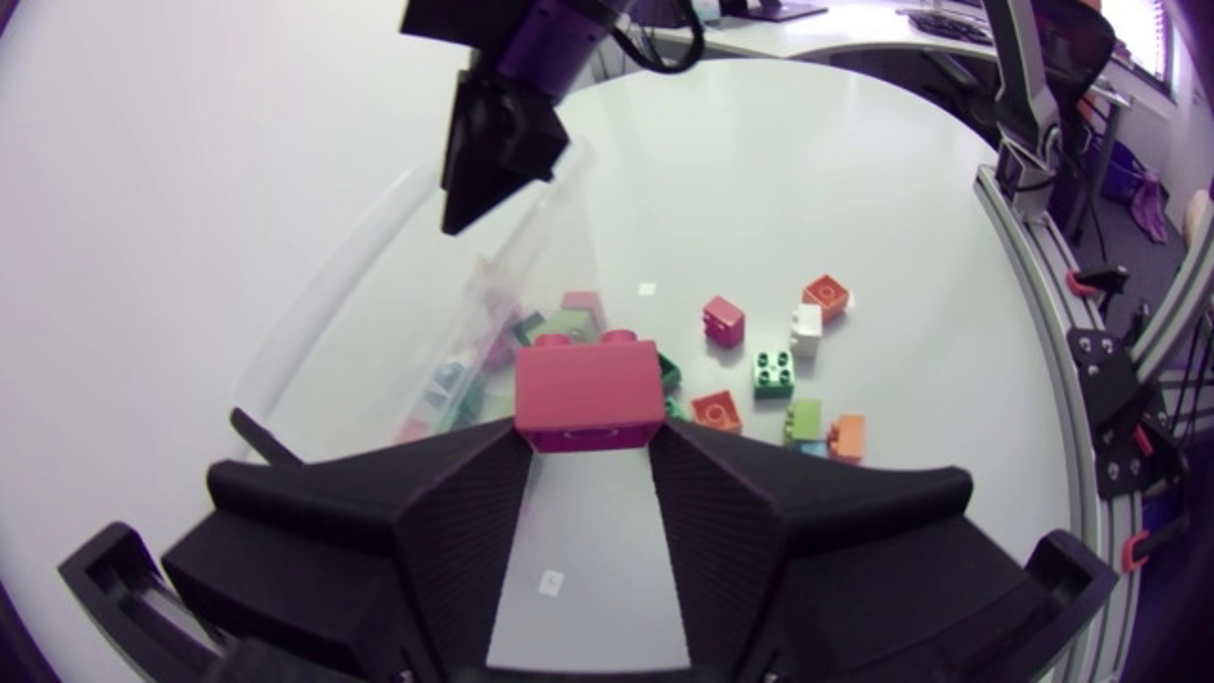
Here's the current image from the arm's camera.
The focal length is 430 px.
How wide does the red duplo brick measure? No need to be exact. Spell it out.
three centimetres
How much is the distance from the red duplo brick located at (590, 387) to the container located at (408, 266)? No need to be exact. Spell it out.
thirty-one centimetres
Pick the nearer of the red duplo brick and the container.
the red duplo brick
